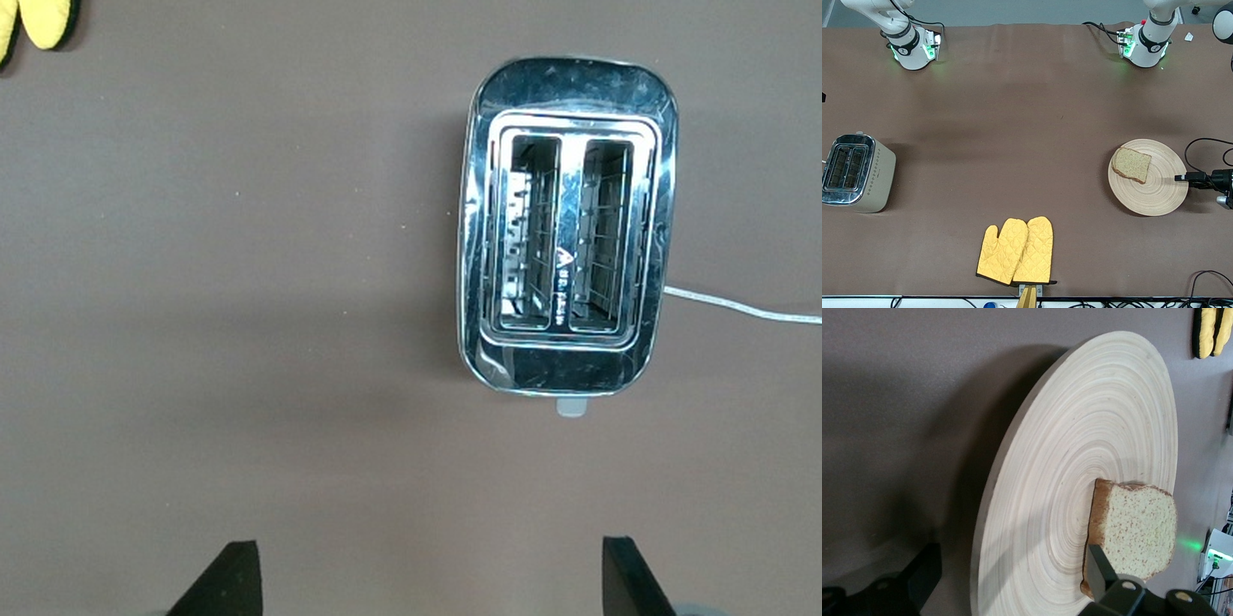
By how much should the gripper move forward to bring its tips level with the toaster located at column 570, row 269? Report lengths in cm.
about 27.8 cm
From the wrist cam's point of view, where is the toaster located at column 570, row 269 relative to the gripper's aim, horizontally and vertically? Report lengths in cm.
8.8 cm to the right; 7.9 cm up
